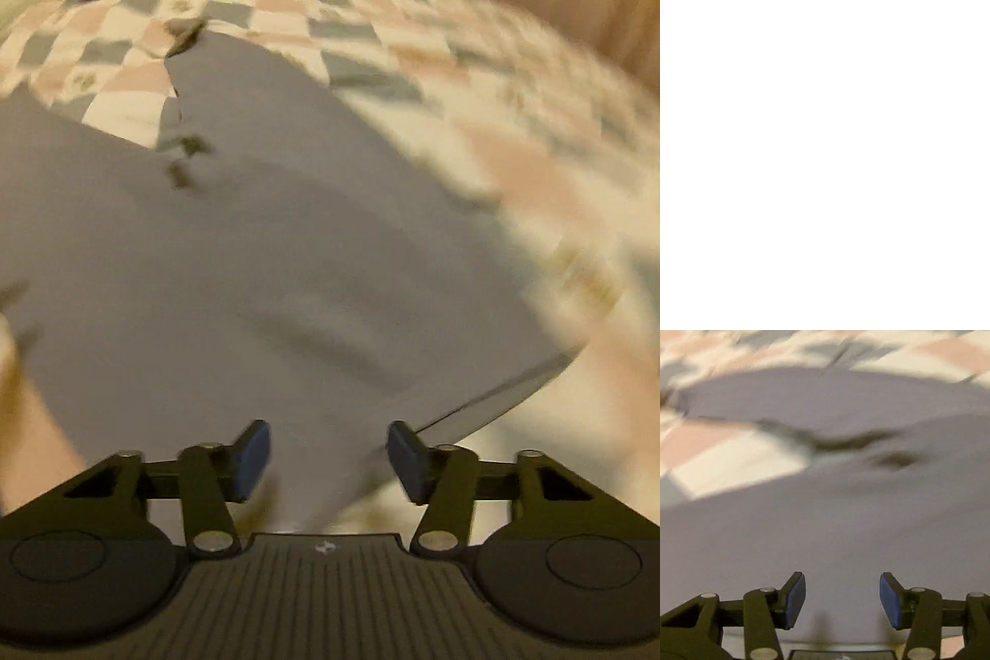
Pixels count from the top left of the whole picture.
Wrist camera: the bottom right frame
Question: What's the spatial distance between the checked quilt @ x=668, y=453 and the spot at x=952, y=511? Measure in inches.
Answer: Around 16.9 inches

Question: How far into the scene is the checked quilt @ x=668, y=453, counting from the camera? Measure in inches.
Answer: Around 15.4 inches

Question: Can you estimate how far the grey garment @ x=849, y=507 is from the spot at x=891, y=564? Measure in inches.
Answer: Around 2.9 inches

